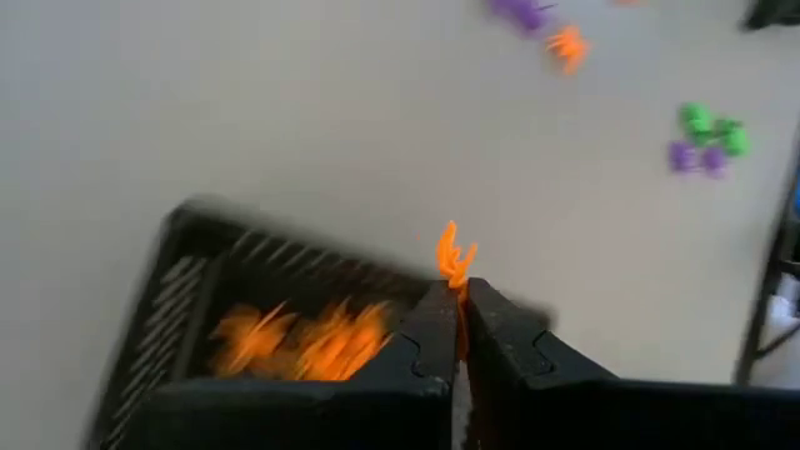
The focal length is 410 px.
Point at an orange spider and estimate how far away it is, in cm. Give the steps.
Location: (568, 44)
Edges: (559, 33), (579, 63)
Apparent span = √((579 − 559)² + (63 − 33)²) = 36 px
Actual span ≈ 2.4 cm
Depth = focal length × actual span / apparent span = 410 × 2.4 / 36 = 27.3 cm
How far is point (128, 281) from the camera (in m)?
0.160
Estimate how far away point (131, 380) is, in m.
0.152
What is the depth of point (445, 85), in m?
0.225
